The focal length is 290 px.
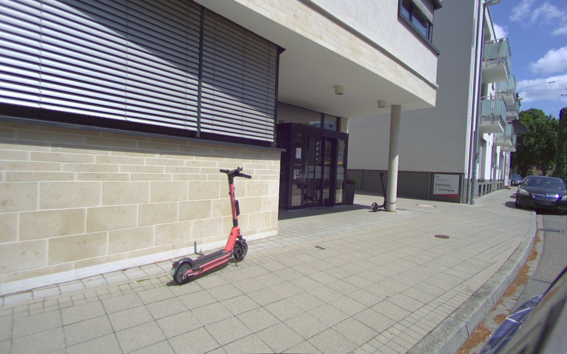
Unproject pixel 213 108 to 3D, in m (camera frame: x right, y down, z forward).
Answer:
(-0.96, -0.91, 4.27)

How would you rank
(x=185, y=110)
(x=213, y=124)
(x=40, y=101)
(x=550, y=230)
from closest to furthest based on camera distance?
(x=40, y=101) → (x=185, y=110) → (x=213, y=124) → (x=550, y=230)

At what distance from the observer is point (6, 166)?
2.63 m

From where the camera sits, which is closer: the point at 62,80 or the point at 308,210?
the point at 62,80

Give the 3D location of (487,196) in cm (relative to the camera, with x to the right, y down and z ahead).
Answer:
(1225, 131, 1731)

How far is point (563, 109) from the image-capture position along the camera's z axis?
3138 cm

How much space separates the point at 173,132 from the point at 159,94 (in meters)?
0.50

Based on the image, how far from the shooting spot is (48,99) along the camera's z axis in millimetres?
2880

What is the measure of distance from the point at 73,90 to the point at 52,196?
41.2 inches

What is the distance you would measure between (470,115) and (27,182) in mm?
15442

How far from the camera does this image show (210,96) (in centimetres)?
425

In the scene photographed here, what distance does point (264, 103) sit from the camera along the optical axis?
5103 mm

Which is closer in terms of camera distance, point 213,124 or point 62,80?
point 62,80

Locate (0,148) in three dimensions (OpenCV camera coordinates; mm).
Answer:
(-2459, -210, 2580)

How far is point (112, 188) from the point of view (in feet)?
10.8

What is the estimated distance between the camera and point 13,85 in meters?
2.68

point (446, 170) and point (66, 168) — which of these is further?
point (446, 170)

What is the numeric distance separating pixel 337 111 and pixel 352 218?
4926mm

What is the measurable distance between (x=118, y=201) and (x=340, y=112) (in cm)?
930

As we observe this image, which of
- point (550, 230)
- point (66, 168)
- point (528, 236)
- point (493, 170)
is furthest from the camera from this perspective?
point (493, 170)

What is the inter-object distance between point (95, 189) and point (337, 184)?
789 cm

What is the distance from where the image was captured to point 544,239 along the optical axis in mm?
7097

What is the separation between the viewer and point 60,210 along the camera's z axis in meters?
2.94
